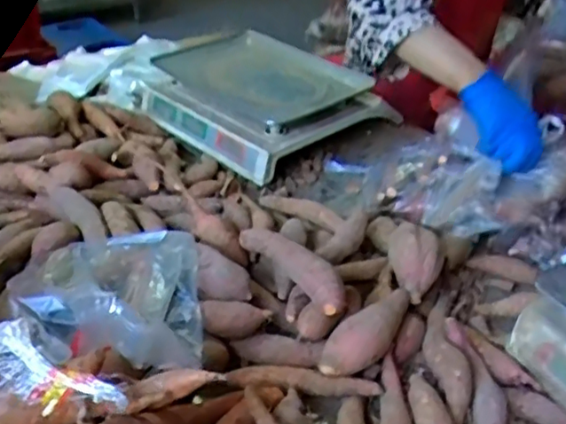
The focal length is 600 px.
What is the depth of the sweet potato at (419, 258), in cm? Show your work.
Edge pixels: (414, 224), (414, 304)
Physical span ≈ 9.2 cm
Span in the image = 304 - 224 = 80 px
Depth = focal length * physical span / span in the image = 600 * 9.2 / 80 = 69.0 cm
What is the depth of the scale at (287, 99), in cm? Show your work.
Edge pixels: (188, 40), (398, 123)
Physical span ≈ 39.2 cm
Span in the image = sqrt((398 - 188)^2 + (123 - 40)^2) = 226 px
Depth = focal length * physical span / span in the image = 600 * 39.2 / 226 = 104.1 cm
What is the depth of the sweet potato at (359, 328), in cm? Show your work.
Edge pixels: (318, 362), (406, 311)
Physical span ≈ 10.3 cm
Span in the image = sqrt((406 - 318)^2 + (362 - 311)^2) = 102 px
Depth = focal length * physical span / span in the image = 600 * 10.3 / 102 = 60.6 cm
